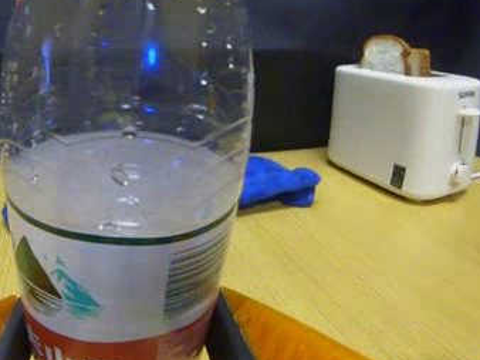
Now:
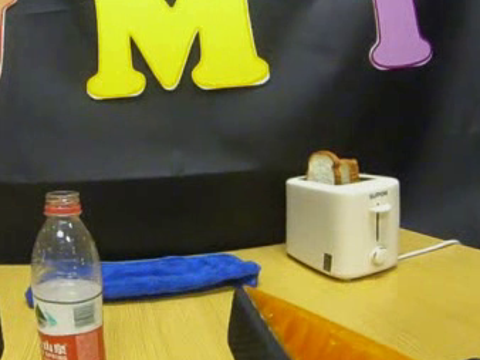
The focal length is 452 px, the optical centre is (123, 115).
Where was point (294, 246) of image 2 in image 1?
[341, 153]
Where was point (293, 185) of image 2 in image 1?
[347, 74]
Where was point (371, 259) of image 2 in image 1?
[450, 177]
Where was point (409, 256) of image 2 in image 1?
[475, 179]
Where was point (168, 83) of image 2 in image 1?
out of view
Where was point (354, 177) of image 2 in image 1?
[425, 71]
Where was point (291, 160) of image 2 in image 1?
[342, 43]
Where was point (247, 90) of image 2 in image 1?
out of view
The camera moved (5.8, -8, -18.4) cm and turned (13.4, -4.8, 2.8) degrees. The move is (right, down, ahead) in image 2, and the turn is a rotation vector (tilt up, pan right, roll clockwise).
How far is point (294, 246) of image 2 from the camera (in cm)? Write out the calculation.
Match in image 1: (341, 153)
Lens distortion: too large to triangulate
Estimated depth ~ 67.9 cm
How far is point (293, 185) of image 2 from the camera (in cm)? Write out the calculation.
Match in image 1: (347, 74)
Lens distortion: too large to triangulate
Estimated depth ~ 70.0 cm
